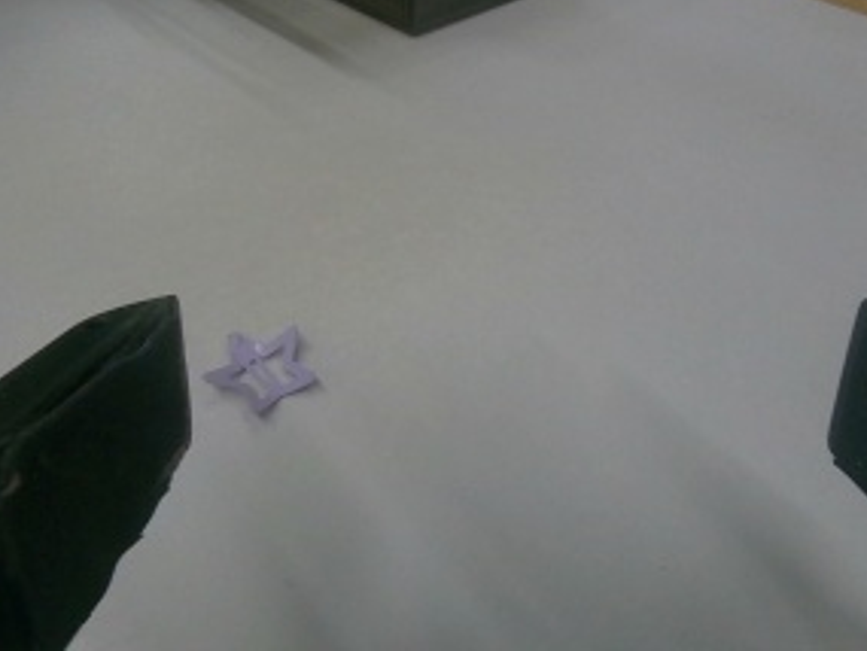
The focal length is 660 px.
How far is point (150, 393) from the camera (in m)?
0.074
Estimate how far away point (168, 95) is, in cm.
28.4
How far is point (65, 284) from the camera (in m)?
0.201
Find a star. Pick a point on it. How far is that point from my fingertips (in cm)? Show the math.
Where the fingertips would meet: pixel (492, 324), depth ≈ 11.2 cm
Star: pixel (244, 375), depth ≈ 17.8 cm
Ahead = object depth - fingertip depth = 17.8 - 11.2 = 6.6 cm
Right of the fingertips ≈ -6.1 cm
Down from the fingertips ≈ 1.8 cm
Distance = sqrt(ahead^2 + right^2 + down^2) = sqrt(6.6^2 + (-6.1)^2 + 1.8^2) = 9.2 cm
